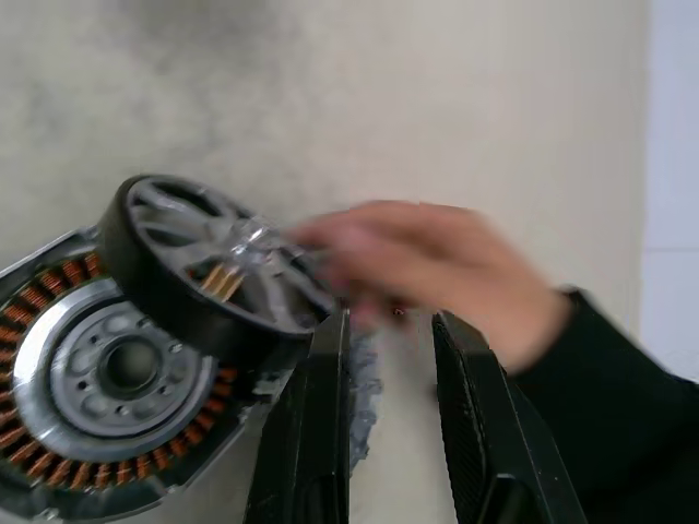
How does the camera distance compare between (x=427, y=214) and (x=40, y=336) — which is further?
(x=427, y=214)

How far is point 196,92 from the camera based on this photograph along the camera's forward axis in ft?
0.56

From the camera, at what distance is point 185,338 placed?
10.0cm

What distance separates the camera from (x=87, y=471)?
0.12m

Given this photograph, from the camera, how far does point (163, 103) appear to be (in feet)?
0.53

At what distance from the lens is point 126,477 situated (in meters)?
0.13

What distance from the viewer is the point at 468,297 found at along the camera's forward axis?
0.556ft

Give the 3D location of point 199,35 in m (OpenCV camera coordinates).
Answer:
(-0.058, -0.090, 0.171)

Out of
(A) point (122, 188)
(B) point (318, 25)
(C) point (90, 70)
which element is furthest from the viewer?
(B) point (318, 25)

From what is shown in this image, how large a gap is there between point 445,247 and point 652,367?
10.8cm

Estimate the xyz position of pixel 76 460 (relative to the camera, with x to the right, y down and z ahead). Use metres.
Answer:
(-0.076, 0.057, 0.122)

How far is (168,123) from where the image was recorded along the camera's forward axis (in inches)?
6.40

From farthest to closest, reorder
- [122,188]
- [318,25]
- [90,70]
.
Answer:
[318,25] → [90,70] → [122,188]

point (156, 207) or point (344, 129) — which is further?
point (344, 129)

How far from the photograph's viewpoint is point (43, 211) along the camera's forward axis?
0.446ft

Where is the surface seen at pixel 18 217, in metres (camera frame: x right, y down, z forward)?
(-0.100, -0.013, 0.131)

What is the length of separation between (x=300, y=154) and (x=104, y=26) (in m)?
0.09

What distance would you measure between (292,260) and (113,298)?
0.173 ft

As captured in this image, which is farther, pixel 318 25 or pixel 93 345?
pixel 318 25

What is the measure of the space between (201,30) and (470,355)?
6.48 inches

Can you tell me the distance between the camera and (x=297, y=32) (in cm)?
20.4

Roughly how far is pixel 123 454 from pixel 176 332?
0.06 meters
